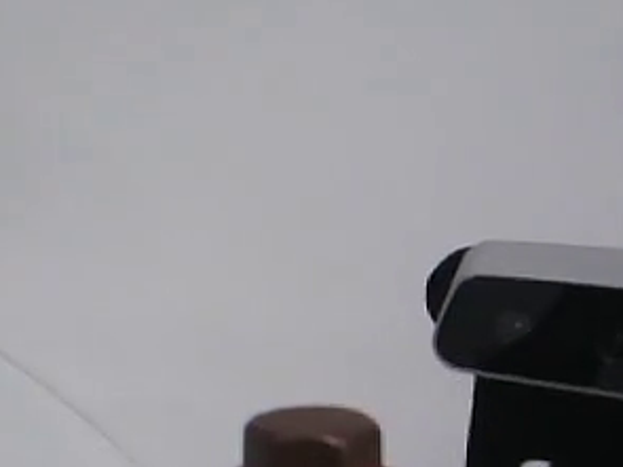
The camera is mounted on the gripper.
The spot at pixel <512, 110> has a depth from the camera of 70.1 cm.
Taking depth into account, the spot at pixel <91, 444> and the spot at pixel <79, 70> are 28.1 cm apart.
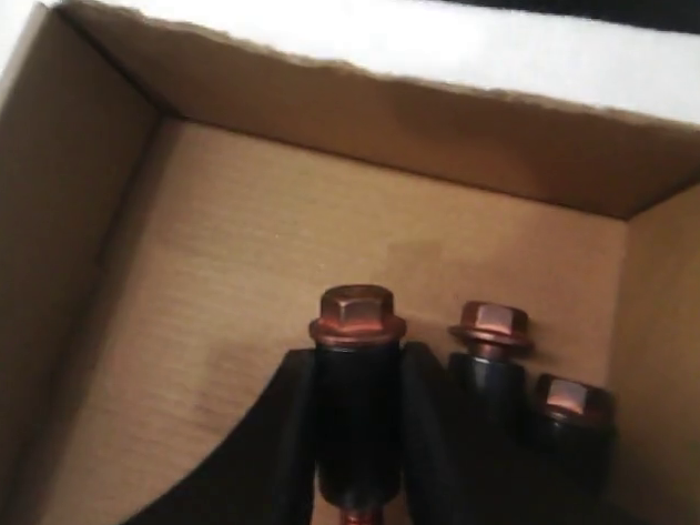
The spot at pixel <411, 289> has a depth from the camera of 15.5 cm.
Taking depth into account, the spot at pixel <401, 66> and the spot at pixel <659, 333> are 10.5 cm apart.
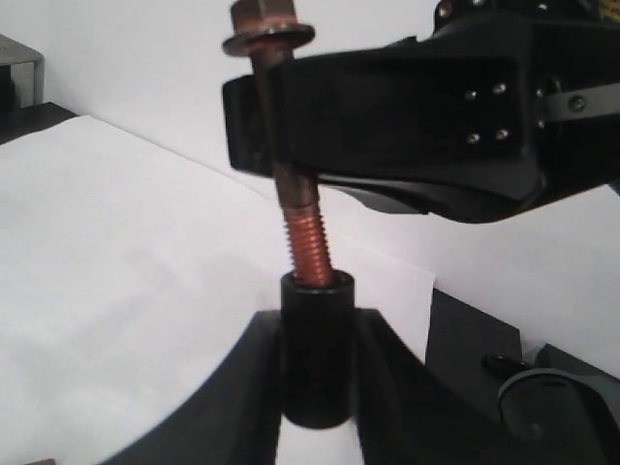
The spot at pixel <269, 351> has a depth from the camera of 9.5 cm.
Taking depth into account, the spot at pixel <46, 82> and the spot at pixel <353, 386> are 82.1 cm apart.
